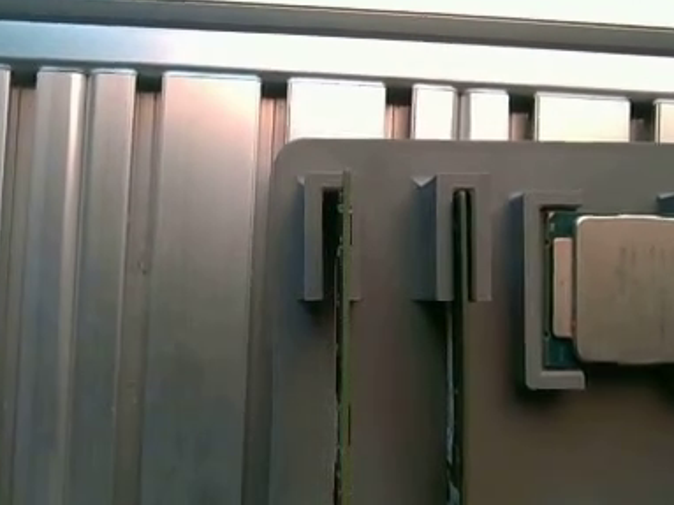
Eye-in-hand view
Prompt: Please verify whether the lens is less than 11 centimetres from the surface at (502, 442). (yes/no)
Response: no

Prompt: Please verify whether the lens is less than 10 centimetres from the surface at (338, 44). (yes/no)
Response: no

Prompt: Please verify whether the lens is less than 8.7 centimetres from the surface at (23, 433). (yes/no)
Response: no

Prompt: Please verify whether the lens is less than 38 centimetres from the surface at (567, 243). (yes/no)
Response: yes

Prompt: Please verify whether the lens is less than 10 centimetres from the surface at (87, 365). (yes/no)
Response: no

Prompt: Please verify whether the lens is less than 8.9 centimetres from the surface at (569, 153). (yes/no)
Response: no

